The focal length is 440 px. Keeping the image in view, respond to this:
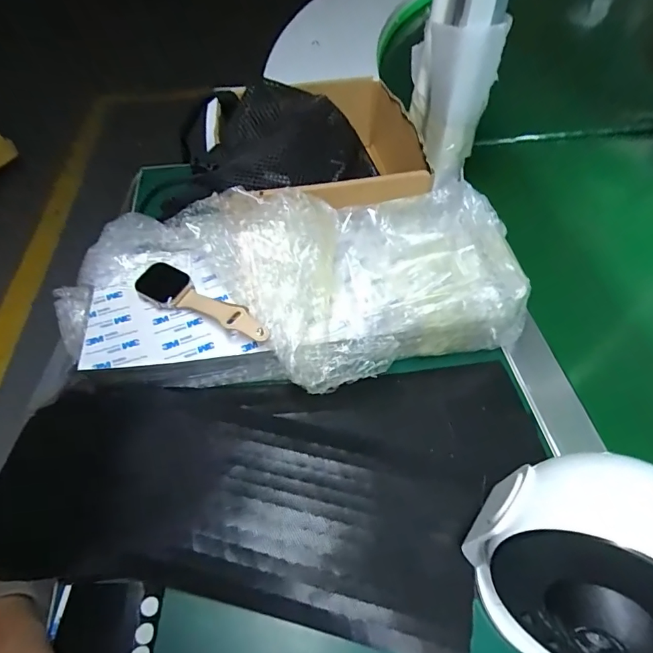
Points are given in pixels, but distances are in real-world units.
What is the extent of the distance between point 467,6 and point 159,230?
33.6 cm

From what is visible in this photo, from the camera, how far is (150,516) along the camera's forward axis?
0.343 metres

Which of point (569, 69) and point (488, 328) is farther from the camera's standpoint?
point (569, 69)

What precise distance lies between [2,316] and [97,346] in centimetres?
131.6

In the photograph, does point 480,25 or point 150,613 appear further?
point 480,25

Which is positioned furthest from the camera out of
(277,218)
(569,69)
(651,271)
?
(569,69)

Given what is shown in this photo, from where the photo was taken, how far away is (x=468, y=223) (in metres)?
0.374

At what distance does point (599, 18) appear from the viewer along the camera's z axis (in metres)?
1.145

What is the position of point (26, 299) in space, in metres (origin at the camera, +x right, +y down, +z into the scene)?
(-0.999, -0.092, 1.458)

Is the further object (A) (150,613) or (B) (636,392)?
(B) (636,392)

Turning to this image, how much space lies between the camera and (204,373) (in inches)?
13.87

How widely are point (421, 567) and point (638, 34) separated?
1651 mm

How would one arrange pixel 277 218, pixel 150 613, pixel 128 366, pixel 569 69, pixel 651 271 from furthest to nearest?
pixel 569 69 > pixel 651 271 > pixel 277 218 > pixel 128 366 > pixel 150 613

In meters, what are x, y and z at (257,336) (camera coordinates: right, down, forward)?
(-0.052, 0.008, 0.331)

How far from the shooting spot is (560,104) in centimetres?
141.6

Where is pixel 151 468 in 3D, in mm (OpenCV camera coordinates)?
(-141, 114, 351)

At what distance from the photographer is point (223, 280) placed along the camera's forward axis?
37.9 cm

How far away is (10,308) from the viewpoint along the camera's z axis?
1387mm

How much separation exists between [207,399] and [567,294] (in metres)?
0.802

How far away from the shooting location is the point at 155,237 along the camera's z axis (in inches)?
15.13

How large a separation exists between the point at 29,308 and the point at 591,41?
75.22 inches

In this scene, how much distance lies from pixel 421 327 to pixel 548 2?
132.3 centimetres

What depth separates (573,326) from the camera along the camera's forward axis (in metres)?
0.917
